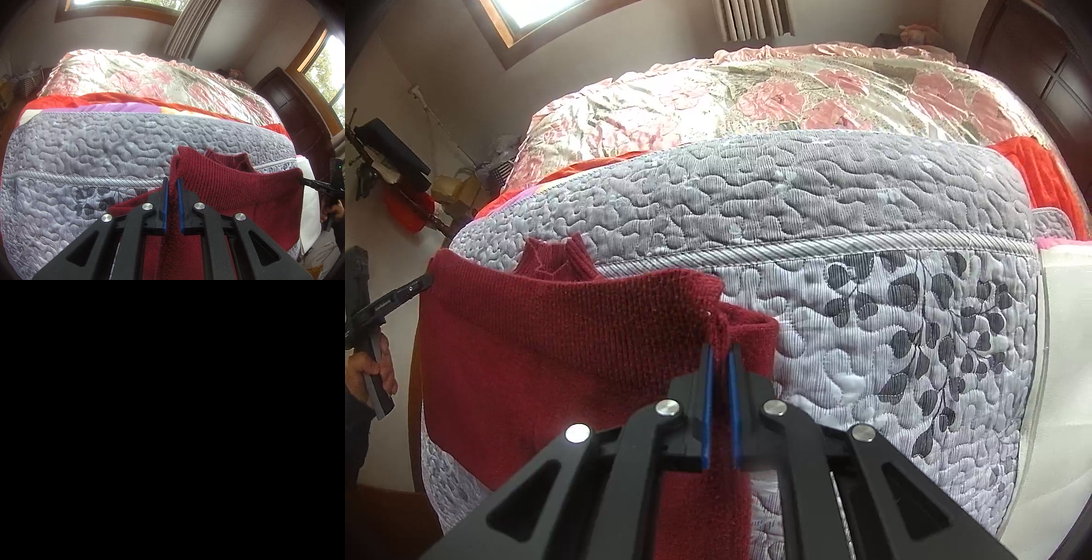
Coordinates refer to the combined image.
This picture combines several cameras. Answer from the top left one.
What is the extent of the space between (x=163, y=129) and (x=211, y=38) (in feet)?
5.264

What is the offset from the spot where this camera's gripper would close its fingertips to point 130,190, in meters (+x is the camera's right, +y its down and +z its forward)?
(-0.069, 0.039, 0.074)

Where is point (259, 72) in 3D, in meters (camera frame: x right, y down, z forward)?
(1.205, -1.035, 1.324)

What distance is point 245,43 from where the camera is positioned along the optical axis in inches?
46.66

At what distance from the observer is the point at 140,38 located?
41.58 inches

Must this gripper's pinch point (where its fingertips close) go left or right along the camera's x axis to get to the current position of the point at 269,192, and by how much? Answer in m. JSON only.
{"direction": "right", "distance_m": 0.172}

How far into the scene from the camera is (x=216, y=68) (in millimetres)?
1563

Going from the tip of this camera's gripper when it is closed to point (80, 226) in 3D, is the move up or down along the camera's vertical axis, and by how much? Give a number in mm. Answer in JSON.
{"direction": "down", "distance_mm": 90}

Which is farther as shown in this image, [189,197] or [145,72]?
[145,72]

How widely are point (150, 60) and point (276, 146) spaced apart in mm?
989

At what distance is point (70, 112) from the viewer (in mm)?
229

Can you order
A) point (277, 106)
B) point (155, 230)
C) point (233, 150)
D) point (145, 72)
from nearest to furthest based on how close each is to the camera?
1. point (155, 230)
2. point (233, 150)
3. point (145, 72)
4. point (277, 106)

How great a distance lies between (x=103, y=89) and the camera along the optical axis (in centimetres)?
56.7

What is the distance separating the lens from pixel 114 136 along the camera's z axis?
228 mm

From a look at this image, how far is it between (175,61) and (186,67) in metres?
0.105

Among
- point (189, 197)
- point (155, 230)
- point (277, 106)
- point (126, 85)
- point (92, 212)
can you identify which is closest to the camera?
point (155, 230)

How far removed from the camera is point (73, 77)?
1.694ft

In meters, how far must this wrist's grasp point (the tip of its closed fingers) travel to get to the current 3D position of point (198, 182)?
0.034

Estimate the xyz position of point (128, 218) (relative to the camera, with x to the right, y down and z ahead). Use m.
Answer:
(-0.025, 0.040, 0.063)

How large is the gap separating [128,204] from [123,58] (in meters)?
0.968

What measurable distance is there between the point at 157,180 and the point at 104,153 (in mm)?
105

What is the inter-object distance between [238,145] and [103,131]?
0.313 m

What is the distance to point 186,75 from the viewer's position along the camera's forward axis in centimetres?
90.8

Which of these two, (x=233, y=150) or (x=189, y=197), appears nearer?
(x=189, y=197)

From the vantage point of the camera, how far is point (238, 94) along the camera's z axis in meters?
1.044

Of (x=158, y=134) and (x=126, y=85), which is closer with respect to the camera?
(x=158, y=134)

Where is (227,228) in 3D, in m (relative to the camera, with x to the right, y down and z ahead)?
(0.032, 0.047, 0.060)
